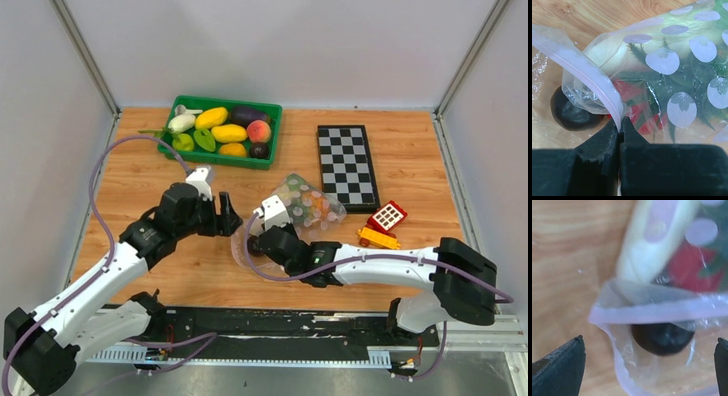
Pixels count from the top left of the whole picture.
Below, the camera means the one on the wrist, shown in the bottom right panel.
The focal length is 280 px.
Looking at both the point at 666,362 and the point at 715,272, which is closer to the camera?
the point at 715,272

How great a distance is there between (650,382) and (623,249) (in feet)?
0.49

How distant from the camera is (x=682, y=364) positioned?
32.5 cm

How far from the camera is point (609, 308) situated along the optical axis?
20.7 centimetres

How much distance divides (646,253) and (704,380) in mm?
183

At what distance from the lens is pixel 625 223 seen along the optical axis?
0.31 m

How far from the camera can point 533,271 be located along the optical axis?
274 mm

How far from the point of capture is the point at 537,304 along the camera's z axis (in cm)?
27.4

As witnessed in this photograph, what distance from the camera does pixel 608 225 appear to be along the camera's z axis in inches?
11.91

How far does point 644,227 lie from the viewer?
0.844 feet

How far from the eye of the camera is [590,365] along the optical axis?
0.946 ft

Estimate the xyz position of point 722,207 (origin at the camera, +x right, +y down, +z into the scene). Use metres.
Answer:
(0.077, -0.075, 0.228)

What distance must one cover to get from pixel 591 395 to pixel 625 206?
0.675 feet

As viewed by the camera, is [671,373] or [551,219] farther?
[671,373]

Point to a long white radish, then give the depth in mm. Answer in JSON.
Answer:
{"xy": [657, 213], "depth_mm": 253}

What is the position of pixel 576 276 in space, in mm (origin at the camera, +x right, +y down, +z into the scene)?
(-54, -21, 288)

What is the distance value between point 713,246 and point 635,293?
0.08 meters

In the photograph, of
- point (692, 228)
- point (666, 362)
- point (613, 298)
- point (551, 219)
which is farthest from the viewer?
point (666, 362)
